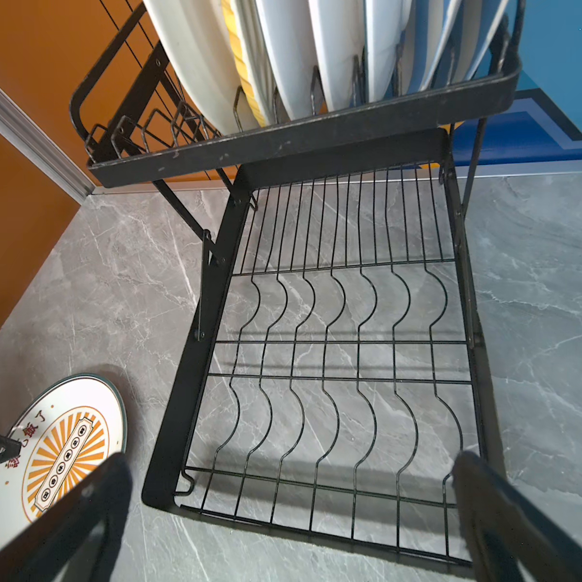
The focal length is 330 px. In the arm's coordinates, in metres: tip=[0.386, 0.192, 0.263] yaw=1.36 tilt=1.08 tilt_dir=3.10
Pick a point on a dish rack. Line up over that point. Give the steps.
Dish rack: pixel (332, 391)
Where the gripper would land: (378, 503)
Offset right in the picture: about -0.035 m
Offset up in the picture: about 0.096 m
Picture right, in the arm's axes = (cos(yaw), sin(yaw)) = (cos(1.36), sin(1.36)) = (0.209, 0.978)
Picture up, in the arm's axes = (-sin(yaw), cos(yaw)) = (-0.978, 0.209)
Move = offset right * picture right + offset up * picture up = -0.035 * (0.209, 0.978) + 0.096 * (-0.978, 0.209) = (-0.101, -0.014) m
New position = tip + move = (0.386, 0.192) + (-0.101, -0.014) = (0.285, 0.178) m
Length of the move = sqrt((-0.101)^2 + (-0.014)^2) = 0.102 m
Lined up already (within 0.02 m)? 0.102 >= 0.02, so no
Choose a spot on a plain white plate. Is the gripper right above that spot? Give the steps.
Plain white plate: pixel (190, 27)
Where the gripper would land: (378, 503)
Offset right in the picture: about -0.037 m
Offset up in the picture: about 0.177 m
Picture right, in the arm's axes = (cos(yaw), sin(yaw)) = (cos(1.36), sin(1.36)) = (0.209, 0.978)
Picture up, in the arm's axes = (-sin(yaw), cos(yaw)) = (-0.978, 0.209)
Move = offset right * picture right + offset up * picture up = -0.037 * (0.209, 0.978) + 0.177 * (-0.978, 0.209) = (-0.181, 0.001) m
New position = tip + move = (0.386, 0.192) + (-0.181, 0.001) = (0.205, 0.193) m
Length of the move = sqrt((-0.181)^2 + 0.001^2) = 0.181 m
Lined up (within 0.02 m)? 0.181 >= 0.02, so no
